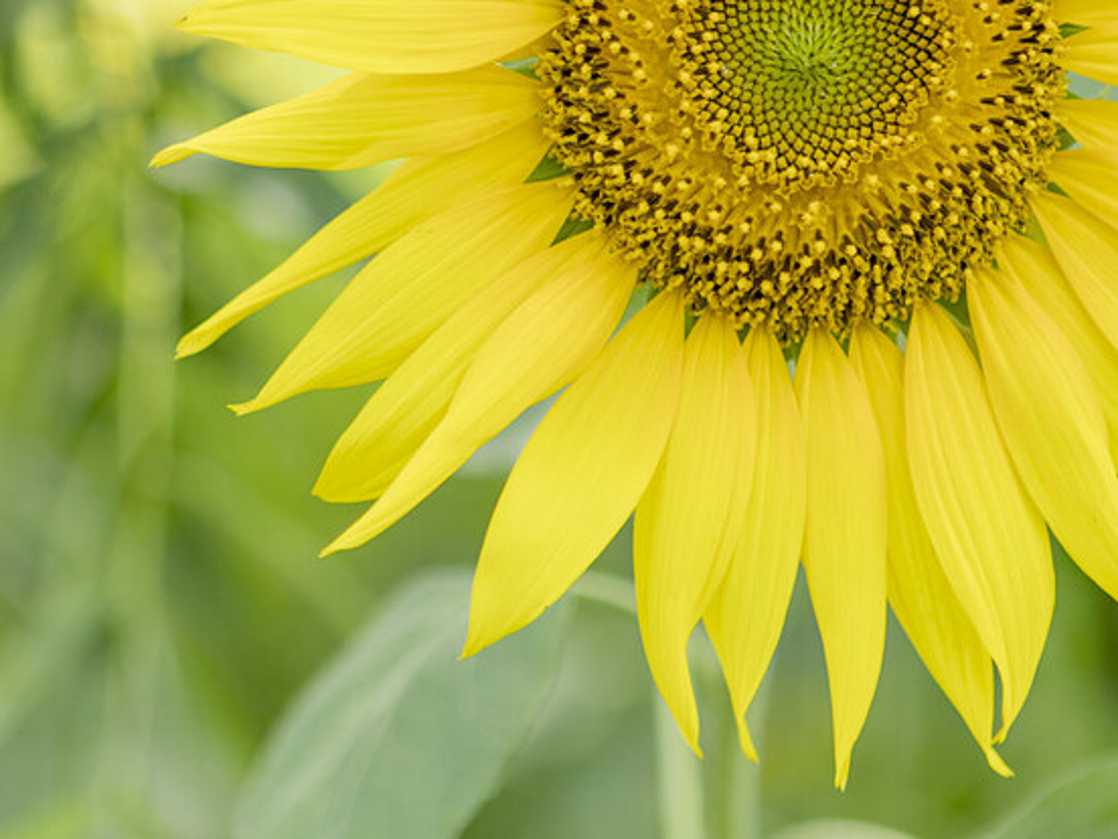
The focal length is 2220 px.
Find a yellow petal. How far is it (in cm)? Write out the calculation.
Pixel: (841, 536)
Opposite edges: (827, 333), (847, 785)
Size in pixels = sqrt((847 - 827)^2 + (785 - 333)^2) = 452 px
True size ≈ 5.4 cm
Distance from the camera = focal length * true size / size in pixels = 2220 * 5.4 / 452 = 26.5 cm
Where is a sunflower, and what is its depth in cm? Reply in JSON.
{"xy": [811, 116], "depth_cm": 29.0}
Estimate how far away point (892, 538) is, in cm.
27.0
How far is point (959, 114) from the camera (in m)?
0.285
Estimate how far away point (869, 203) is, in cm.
28.3
